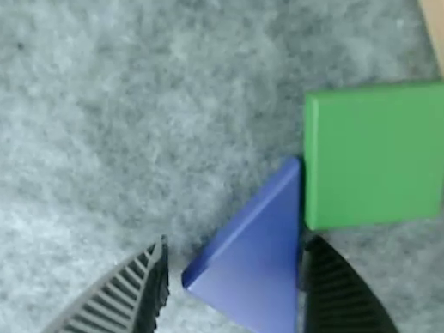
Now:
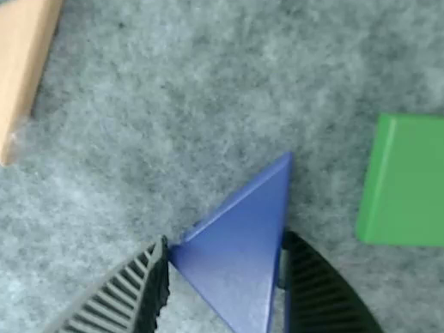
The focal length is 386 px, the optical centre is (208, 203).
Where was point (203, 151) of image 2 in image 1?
[133, 161]
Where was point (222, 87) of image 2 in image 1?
[136, 93]
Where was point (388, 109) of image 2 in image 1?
[314, 88]
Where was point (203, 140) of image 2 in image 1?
[130, 150]
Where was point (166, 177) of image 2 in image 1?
[102, 192]
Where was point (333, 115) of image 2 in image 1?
[257, 103]
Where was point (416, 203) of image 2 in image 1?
[356, 182]
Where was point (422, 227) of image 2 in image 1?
[367, 205]
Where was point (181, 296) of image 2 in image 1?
hidden
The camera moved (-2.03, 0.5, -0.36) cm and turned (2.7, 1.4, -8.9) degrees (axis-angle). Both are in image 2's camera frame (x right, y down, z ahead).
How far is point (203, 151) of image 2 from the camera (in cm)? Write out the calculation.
Match in image 1: (133, 161)
Lens distortion: small
Without the rotation = (133, 161) rotated by (-2.7, -1.4, 8.9) degrees = (130, 167)
Parallax in x = 130 - 203 = -73 px
Pixels from centre = 130 - 208 = -78 px
Depth = (focal length * move right - pixels from centre * move ahead) / parallax = (386 * (-2.03) - (-78) * (-0.36)) / (-73) = (-783.58 - 28.08) / (-73) = -811.66 / (-73) = 11.1 cm
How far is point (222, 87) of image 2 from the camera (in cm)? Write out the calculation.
Match in image 1: (136, 93)
Lens distortion: small
Without the rotation = (136, 93) rotated by (-2.7, -1.4, 8.9) degrees = (144, 102)
Parallax in x = 144 - 222 = -78 px
Pixels from centre = 144 - 208 = -64 px
Depth = (focal length * move right - pixels from centre * move ahead) / parallax = (386 * (-2.03) - (-64) * (-0.36)) / (-78) = (-783.58 - 23.04) / (-78) = -806.62 / (-78) = 10.3 cm
